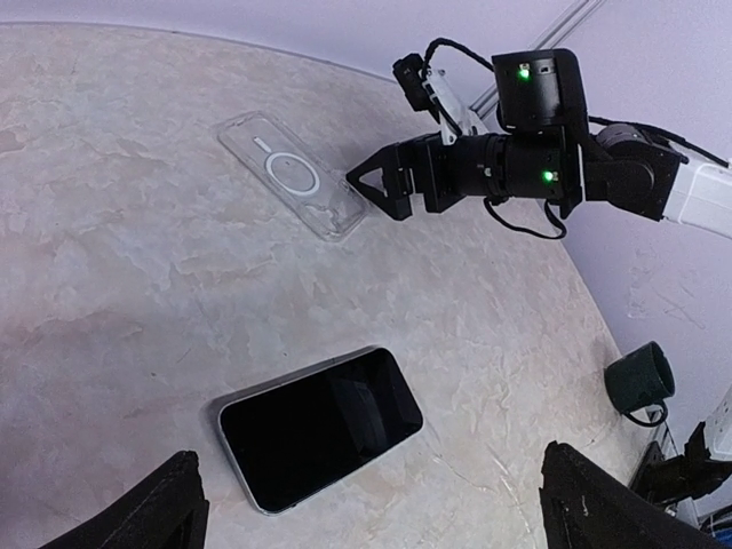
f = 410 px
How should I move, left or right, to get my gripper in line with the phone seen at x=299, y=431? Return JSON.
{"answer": "left"}
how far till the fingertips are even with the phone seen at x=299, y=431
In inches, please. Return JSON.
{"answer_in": 4.1}
